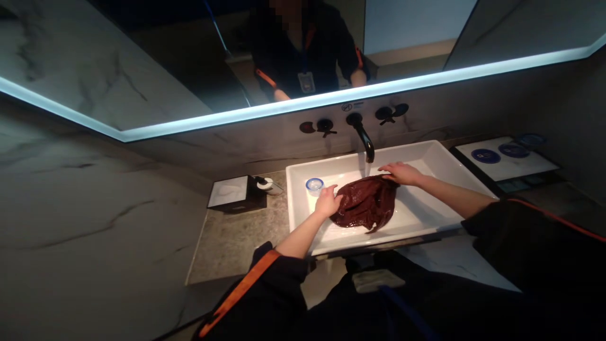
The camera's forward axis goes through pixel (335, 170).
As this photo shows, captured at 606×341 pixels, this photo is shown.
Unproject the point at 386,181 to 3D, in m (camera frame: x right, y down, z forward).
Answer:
(0.177, 0.051, 0.526)

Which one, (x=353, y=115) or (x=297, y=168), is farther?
(x=297, y=168)

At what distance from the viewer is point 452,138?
2.519 feet

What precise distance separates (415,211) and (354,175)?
0.28 meters

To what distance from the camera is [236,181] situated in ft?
1.98

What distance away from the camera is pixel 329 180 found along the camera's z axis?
2.110 feet

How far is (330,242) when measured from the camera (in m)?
0.48

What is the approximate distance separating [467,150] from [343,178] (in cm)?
55.4

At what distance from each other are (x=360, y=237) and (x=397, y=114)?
0.57m

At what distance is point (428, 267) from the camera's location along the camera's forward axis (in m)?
1.03

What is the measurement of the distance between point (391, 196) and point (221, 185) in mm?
650

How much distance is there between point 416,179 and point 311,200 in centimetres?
41.9

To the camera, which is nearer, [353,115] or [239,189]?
[353,115]

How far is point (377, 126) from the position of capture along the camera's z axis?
1.885 feet

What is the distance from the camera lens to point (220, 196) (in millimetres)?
557

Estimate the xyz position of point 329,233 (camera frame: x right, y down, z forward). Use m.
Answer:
(-0.017, 0.280, 0.511)

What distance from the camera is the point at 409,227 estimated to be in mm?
507

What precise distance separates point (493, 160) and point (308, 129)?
732 millimetres

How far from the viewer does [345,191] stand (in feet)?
1.67

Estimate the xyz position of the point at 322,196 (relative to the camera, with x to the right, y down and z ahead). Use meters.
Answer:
(-0.037, 0.103, 0.457)
